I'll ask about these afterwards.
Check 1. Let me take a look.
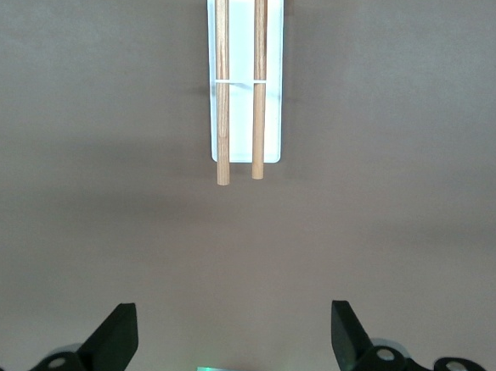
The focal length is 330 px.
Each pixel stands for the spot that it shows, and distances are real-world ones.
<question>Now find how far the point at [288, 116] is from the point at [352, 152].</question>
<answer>11.5cm</answer>
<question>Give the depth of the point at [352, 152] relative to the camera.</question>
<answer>50.4cm</answer>
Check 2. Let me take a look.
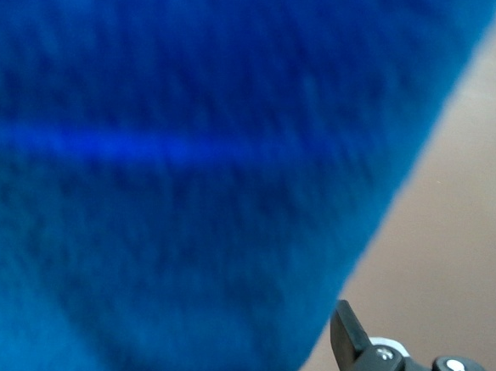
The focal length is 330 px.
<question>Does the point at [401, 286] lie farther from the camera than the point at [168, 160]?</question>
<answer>yes</answer>
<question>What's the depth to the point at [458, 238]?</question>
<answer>36.8cm</answer>
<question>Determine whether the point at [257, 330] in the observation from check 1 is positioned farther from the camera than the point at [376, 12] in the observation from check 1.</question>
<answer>yes</answer>
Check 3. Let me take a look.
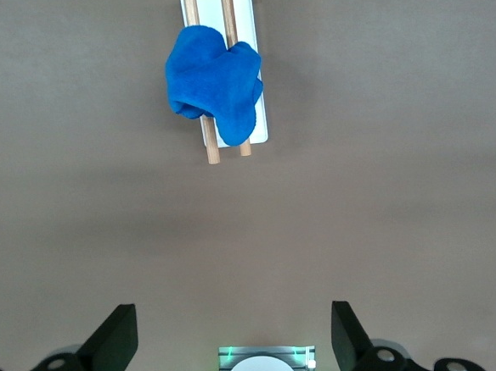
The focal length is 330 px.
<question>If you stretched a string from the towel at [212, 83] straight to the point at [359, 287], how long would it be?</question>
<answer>47.8cm</answer>
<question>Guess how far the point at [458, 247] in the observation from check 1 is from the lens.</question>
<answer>53.7cm</answer>
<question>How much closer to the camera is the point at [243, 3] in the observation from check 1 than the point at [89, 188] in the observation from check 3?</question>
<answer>13.3cm</answer>
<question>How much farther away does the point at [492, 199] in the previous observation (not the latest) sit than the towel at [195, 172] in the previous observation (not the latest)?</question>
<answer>32.8cm</answer>
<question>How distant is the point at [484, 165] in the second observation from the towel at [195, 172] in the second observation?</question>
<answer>52.2cm</answer>
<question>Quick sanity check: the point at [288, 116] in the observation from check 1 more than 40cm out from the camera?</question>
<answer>yes</answer>
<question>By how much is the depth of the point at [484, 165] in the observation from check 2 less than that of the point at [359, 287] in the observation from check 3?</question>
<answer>14.6cm</answer>
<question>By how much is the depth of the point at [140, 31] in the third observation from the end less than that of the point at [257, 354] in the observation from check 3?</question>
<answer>19.1cm</answer>
